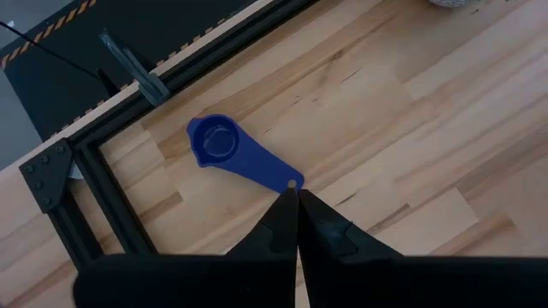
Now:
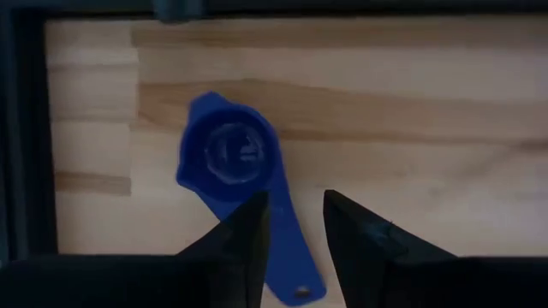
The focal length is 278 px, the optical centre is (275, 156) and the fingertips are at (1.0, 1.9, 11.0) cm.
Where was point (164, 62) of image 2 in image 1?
[164, 127]
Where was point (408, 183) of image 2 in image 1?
[302, 103]
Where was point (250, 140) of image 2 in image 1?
[222, 131]
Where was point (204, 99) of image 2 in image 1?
[191, 123]
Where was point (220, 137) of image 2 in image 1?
[208, 138]
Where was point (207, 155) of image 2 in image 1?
[207, 149]
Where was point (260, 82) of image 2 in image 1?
[211, 106]
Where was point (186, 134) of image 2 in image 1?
[192, 143]
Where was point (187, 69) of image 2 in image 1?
[176, 123]
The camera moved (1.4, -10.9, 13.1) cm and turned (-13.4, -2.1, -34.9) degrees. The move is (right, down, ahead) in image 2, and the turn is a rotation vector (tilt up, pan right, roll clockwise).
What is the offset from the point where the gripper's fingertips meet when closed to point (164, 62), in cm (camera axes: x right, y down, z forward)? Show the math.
In image 1: (164, 127)
Lens distortion: small
Corrected for the turn = (164, 127) rotated by (13.4, 2.1, 34.9) degrees = (226, 2)
Disparity in x = 226 - 164 = 62 px
Pixels from centre = 226 - 275 = -49 px
Depth = (focal length * move right - pixels from centre * move ahead) / disparity = (278 * 1.4 - (-49) * 13.1) / 62 = (389.2 - (-641.9)) / 62 = 1031.1 / 62 = 16.6 cm
Right of the camera = (x - centre x) * depth / focal length = (164 - 275) * 16.6 / 278 = -6.6 cm
Down from the camera = (y - centre y) * depth / focal length = (62 - 156) * 16.6 / 278 = -5.6 cm
Offset = (right, down, depth) - fingertips = (-6.6, -5.6, 16.6) - (1.0, 1.9, 11.0) = (-7.6, -7.5, 5.6) cm
If I closed now, would that point be between the fingertips? no
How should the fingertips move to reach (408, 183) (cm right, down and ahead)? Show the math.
In image 1: (302, 103)
Lens distortion: small
Corrected for the turn = (302, 103) rotated by (13.4, 2.1, 34.9) degrees = (361, 66)
Disparity in y = 66 - 183 = -117 px
Pixels from centre = 66 - 156 = -90 px
Depth = (focal length * move down - pixels from centre * move ahead) / disparity = (278 * (-10.9) - (-90) * 13.1) / (-117) = (-3030.2 - (-1179)) / (-117) = -1851.2 / (-117) = 15.8 cm
Right of the camera = (x - centre x) * depth / focal length = (408 - 275) * 15.8 / 278 = 7.6 cm
Down from the camera = (y - centre y) * depth / focal length = (183 - 156) * 15.8 / 278 = 1.5 cm
Offset = (right, down, depth) - fingertips = (7.6, 1.5, 15.8) - (1.0, 1.9, 11.0) = (6.6, -0.4, 4.8) cm
If I closed now, would that point be between the fingertips? no
